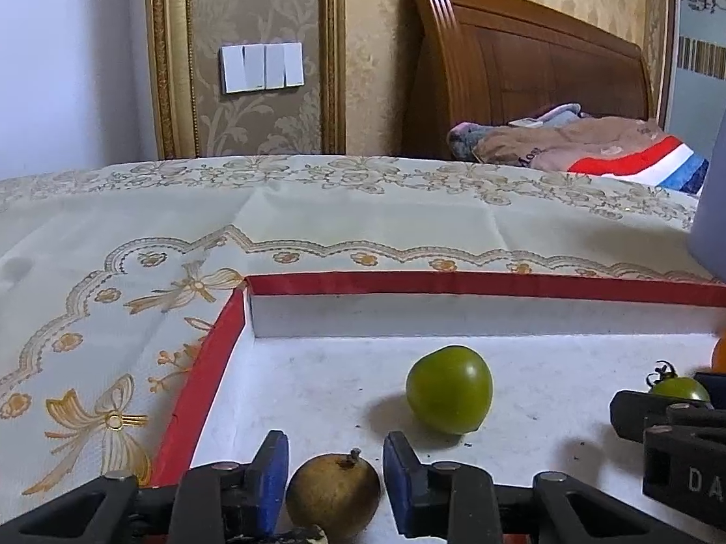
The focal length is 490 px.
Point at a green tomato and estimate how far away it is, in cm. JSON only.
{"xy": [450, 382], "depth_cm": 17.7}
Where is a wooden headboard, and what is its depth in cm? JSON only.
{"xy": [497, 59], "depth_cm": 112.6}
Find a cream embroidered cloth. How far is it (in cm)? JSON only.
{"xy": [13, 349], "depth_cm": 23.5}
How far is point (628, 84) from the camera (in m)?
1.714
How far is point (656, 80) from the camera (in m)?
2.136
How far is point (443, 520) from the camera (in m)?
0.097
